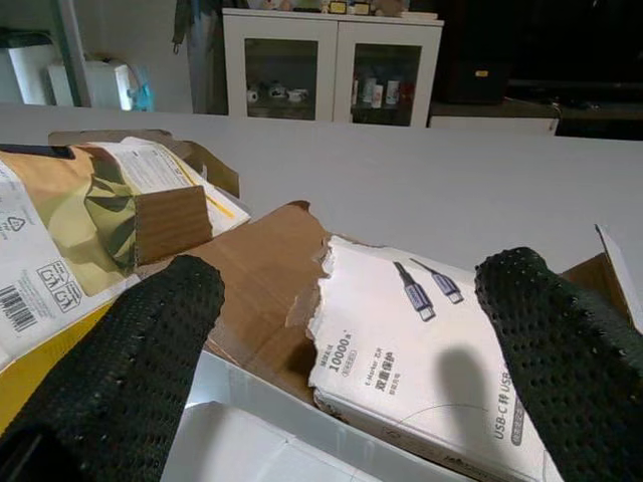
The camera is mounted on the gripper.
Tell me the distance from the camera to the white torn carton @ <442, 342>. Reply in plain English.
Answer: Maybe 140 mm.
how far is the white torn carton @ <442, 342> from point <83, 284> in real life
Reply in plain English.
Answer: Roughly 143 mm.
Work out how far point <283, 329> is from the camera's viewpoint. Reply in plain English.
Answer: Looks like 171 mm.
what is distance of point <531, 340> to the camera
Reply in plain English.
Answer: The camera is 82 mm from point <531, 340>.
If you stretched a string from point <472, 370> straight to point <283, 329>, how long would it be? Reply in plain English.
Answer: ~76 mm
